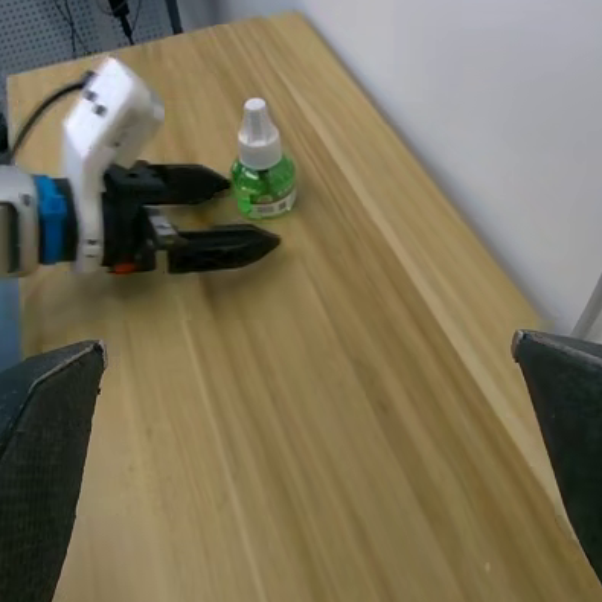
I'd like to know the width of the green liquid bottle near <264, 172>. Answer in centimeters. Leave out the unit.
3.5

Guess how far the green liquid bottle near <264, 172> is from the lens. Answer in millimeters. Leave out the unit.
389

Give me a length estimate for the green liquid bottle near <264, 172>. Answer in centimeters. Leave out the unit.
7.6

